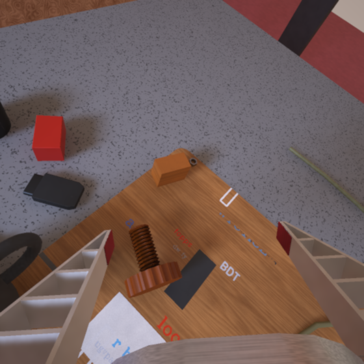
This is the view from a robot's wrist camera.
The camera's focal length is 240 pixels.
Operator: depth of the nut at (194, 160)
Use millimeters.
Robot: Close to 315 millimeters.
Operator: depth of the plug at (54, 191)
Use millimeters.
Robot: Close to 244 millimeters.
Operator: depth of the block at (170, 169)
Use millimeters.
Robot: Close to 266 millimeters.
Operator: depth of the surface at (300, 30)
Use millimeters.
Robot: Close to 1816 millimeters.
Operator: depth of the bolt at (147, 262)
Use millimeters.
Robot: Close to 209 millimeters.
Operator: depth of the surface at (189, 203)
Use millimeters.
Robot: Close to 285 millimeters.
